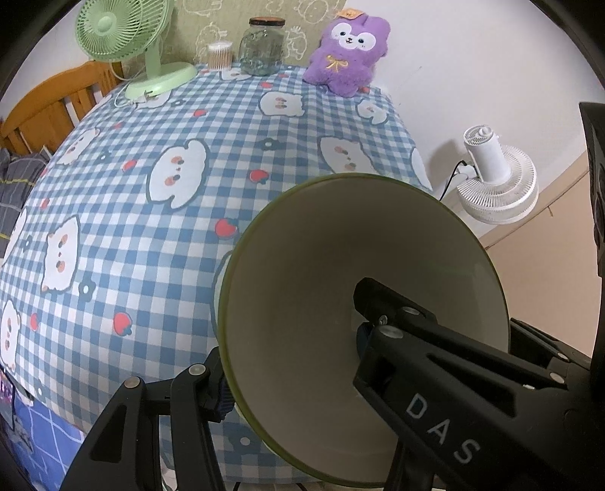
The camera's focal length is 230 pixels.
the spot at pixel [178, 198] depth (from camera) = 8.7 in
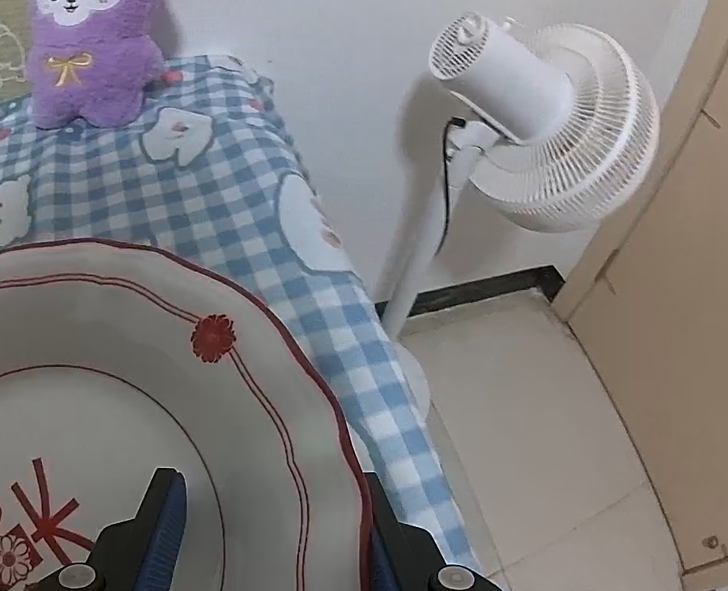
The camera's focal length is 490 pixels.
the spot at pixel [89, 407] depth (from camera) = 4.8 in
